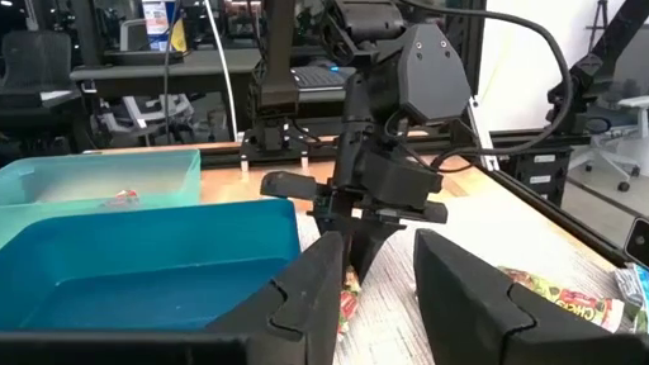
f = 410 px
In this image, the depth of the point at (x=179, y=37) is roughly 1.323 m.
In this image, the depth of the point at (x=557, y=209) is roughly 0.574 m.
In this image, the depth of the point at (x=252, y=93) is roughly 0.728 m.
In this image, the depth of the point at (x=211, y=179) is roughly 0.742 m.
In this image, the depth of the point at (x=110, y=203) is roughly 0.474 m.
